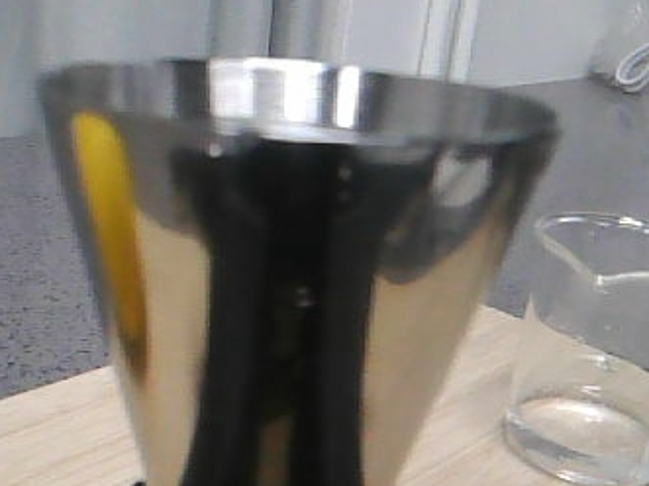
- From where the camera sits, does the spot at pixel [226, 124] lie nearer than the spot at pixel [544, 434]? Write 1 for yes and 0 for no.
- 1
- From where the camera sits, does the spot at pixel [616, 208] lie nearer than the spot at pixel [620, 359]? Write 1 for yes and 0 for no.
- 0
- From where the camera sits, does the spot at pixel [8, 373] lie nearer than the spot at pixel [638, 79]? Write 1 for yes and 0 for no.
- 1
